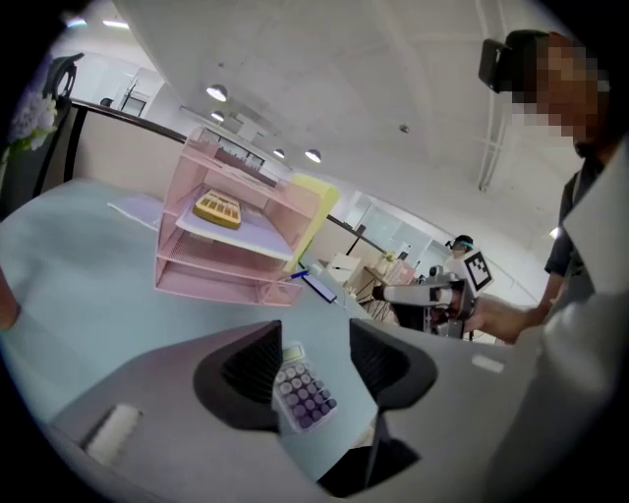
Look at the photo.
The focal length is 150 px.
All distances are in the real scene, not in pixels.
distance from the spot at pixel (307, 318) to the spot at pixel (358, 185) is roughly 4.4 meters
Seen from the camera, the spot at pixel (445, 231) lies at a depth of 2.6 meters.
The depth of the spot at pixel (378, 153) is 3.7 meters.
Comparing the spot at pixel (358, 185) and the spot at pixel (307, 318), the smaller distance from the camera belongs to the spot at pixel (307, 318).
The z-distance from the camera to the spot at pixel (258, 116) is 4.2 meters.
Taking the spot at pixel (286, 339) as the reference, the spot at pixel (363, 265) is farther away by 1.4 meters.
